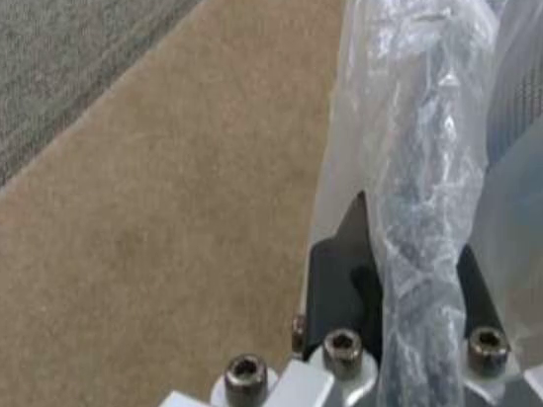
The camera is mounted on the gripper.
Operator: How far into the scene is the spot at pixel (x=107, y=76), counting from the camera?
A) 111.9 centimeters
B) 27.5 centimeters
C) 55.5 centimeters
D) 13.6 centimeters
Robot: C) 55.5 centimeters
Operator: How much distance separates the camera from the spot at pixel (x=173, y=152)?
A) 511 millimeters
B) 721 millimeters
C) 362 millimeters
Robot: A) 511 millimeters
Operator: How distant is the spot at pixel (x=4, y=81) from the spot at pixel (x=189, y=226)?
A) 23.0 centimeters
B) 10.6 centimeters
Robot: A) 23.0 centimeters
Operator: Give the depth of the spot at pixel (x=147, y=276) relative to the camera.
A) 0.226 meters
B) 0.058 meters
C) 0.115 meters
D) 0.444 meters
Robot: D) 0.444 meters
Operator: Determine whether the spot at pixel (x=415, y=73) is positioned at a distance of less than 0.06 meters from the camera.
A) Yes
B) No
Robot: B) No
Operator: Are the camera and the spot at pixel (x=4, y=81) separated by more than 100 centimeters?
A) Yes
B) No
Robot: B) No
